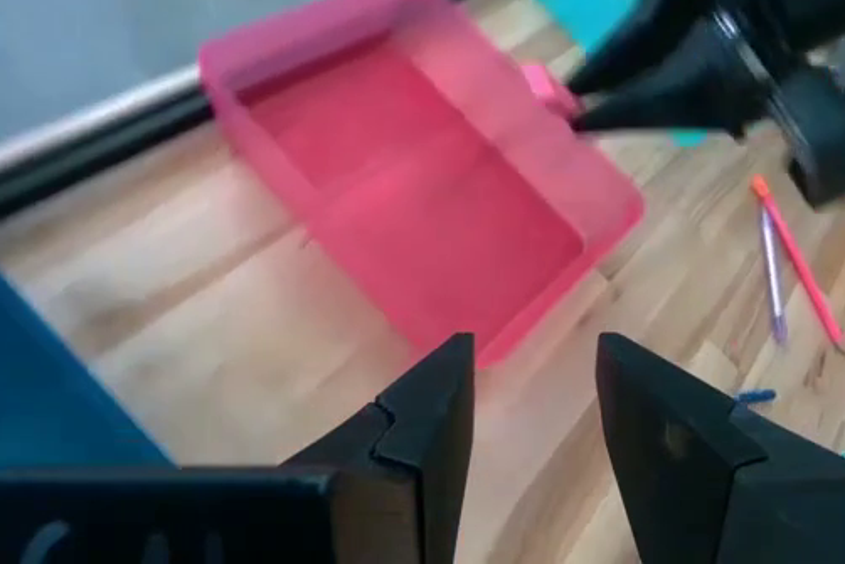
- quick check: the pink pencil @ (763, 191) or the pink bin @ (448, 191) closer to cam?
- The pink bin.
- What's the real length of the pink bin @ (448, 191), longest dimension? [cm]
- Approx. 27.0 centimeters.
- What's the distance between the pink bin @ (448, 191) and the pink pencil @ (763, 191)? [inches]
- Approx. 12.9 inches.
